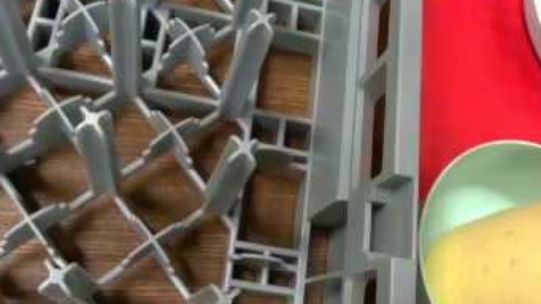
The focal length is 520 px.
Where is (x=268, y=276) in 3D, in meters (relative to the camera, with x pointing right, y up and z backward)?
(-0.001, -0.063, -0.256)

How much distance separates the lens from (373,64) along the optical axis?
8.81 inches

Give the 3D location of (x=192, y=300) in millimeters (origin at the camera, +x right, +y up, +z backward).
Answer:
(-32, -60, -205)

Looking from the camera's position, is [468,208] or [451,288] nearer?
[451,288]

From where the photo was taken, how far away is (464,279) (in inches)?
9.31

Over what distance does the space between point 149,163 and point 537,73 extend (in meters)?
0.256

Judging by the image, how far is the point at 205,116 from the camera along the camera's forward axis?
272 millimetres

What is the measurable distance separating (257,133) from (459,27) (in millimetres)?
160

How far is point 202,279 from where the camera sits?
0.825 ft

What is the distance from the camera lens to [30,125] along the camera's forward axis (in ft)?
0.844

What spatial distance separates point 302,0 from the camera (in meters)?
0.304

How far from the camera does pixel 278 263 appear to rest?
0.246m

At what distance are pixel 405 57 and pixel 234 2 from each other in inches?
5.30

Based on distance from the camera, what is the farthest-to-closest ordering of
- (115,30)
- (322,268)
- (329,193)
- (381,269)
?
(322,268) > (329,193) > (115,30) > (381,269)

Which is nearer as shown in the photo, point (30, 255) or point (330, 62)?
point (30, 255)

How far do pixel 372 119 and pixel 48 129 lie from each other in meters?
0.149

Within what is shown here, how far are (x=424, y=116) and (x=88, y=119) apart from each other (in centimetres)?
21.0

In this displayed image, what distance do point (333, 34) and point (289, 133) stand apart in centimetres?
5.8

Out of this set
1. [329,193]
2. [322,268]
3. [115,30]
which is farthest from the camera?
[322,268]

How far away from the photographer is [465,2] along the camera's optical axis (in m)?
0.351

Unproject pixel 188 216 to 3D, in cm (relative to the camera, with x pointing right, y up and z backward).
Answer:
(-4.2, -3.3, -26.0)

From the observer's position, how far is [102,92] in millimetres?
261

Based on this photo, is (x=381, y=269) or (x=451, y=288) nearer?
(x=381, y=269)
